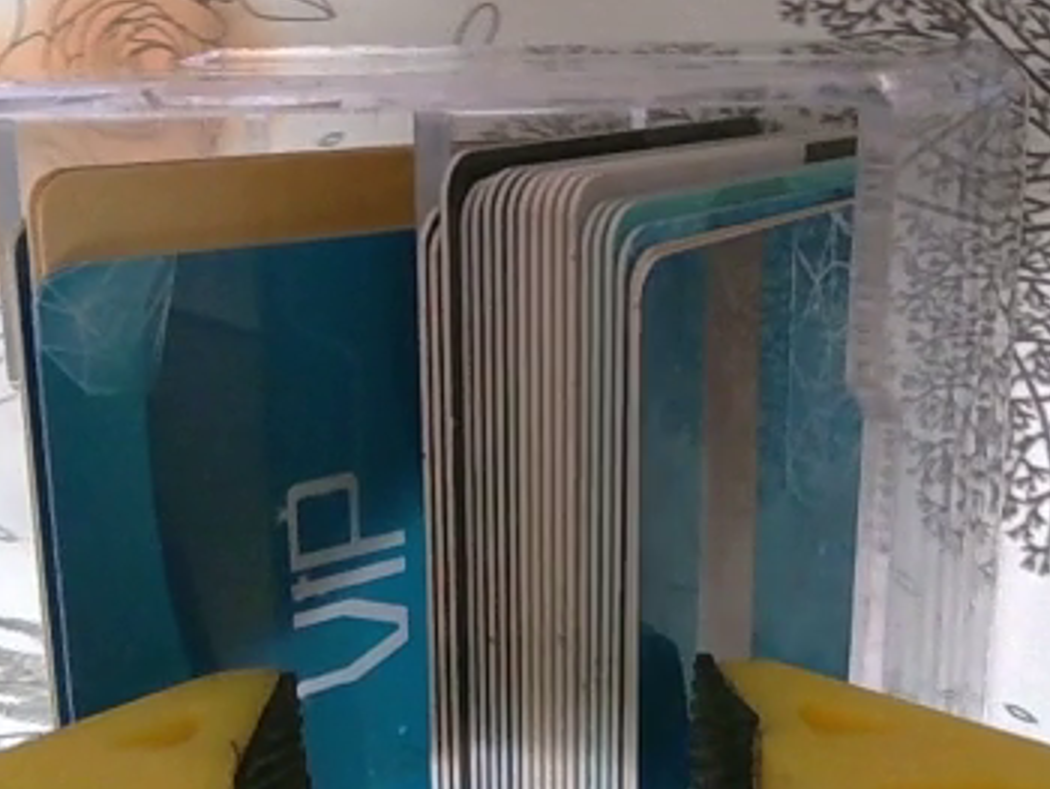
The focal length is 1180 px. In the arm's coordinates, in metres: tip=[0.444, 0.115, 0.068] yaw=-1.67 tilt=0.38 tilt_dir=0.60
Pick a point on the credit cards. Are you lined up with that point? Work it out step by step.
Credit cards: at (535, 454)
Going straight down, the gripper lands at: (514, 681)
Error right in the picture ≈ 0.002 m
Error up in the picture ≈ 0.020 m
Picture right, in the arm's axes = (cos(yaw), sin(yaw)) = (cos(-1.67), sin(-1.67)) = (-0.099, -0.995)
Picture up, in the arm's axes = (-sin(yaw), cos(yaw)) = (0.995, -0.099)
Move = error right · picture right + error up · picture up = 0.002 · (-0.099, -0.995) + 0.020 · (0.995, -0.099) = (0.020, -0.004) m
New position = tip + move = (0.444, 0.115) + (0.020, -0.004) = (0.464, 0.111) m
Distance to move = √(0.020² + (-0.004)²) = 0.02040 m
Lined up (within 0.02 m)? 0.02040 ≥ 0.02, so no
